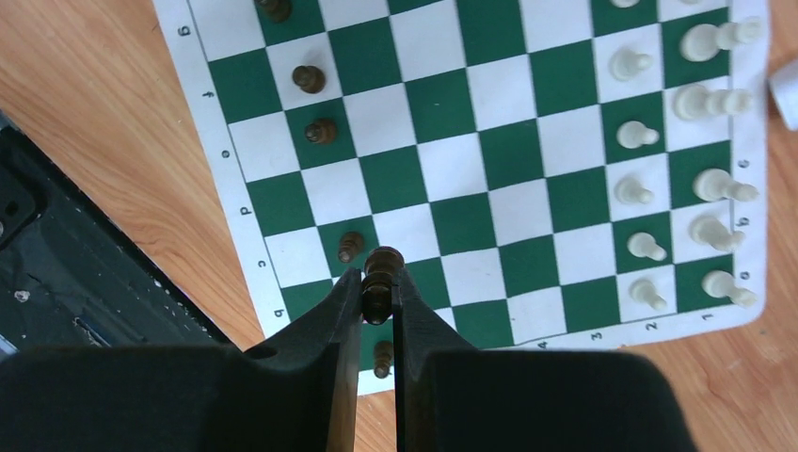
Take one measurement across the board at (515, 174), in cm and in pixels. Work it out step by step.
Actual span ≈ 34.2 cm
Edge pixels: (213, 174), (765, 174)
Apparent span = 765 - 213 = 552 px
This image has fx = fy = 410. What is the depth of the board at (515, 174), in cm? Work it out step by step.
Distance = focal length · actual span / apparent span = 410 · 34.2 / 552 = 25.4 cm
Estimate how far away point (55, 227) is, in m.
0.27
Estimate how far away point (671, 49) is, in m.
0.23
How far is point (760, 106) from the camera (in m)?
0.23
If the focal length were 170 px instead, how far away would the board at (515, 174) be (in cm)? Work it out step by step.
Distance = focal length · actual span / apparent span = 170 · 34.2 / 552 = 10.5 cm
